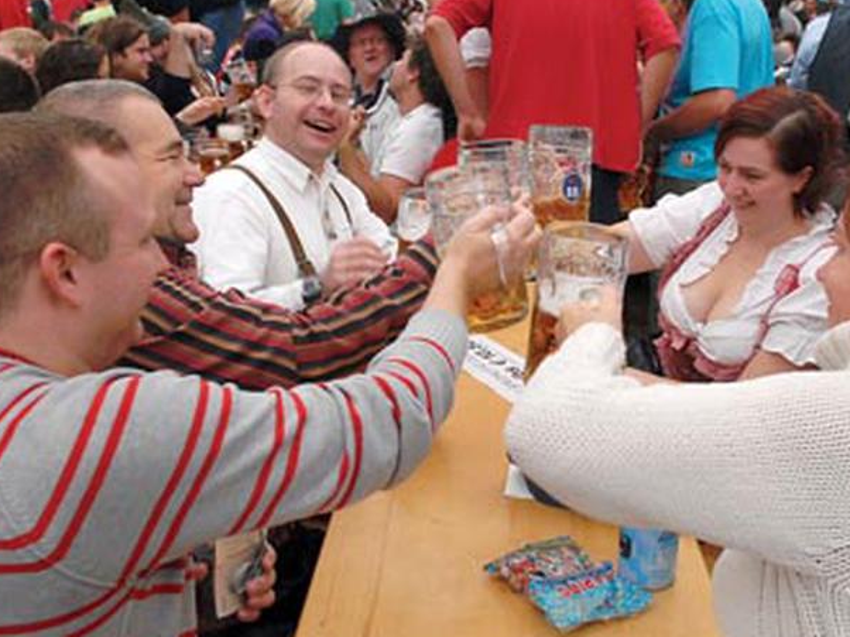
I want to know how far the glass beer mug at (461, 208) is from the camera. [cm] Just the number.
168.5
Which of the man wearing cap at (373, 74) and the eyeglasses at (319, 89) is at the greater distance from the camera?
man wearing cap
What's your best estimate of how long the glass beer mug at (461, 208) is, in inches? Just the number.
7.6
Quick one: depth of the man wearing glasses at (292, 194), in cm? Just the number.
239.7
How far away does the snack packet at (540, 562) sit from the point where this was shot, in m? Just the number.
1.592
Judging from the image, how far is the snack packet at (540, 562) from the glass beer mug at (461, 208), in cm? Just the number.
41.0
